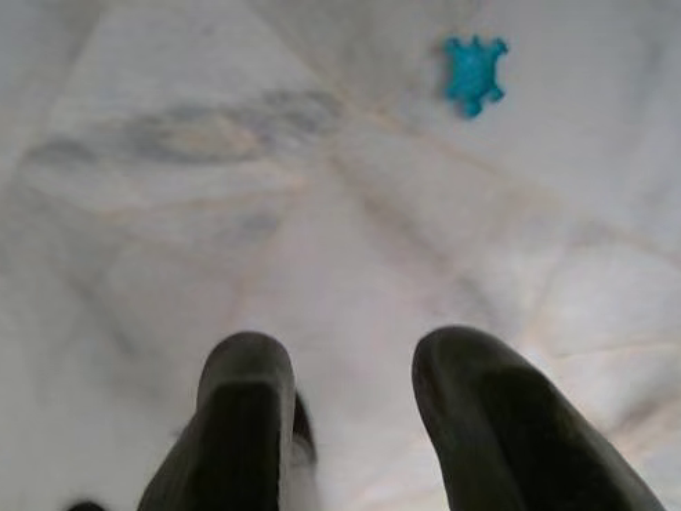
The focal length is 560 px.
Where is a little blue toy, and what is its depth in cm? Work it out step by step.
Position in the image: (474, 62)
Edge pixels: (476, 36), (478, 113)
Apparent size = √((478 − 476)² + (113 − 36)²) = 77 px
Real size ≈ 8.7 cm
Depth = focal length × real size ÷ apparent size = 560 × 8.7 ÷ 77 = 63.3 cm
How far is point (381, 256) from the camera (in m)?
0.629
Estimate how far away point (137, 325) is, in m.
0.646
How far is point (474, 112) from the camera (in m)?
0.618
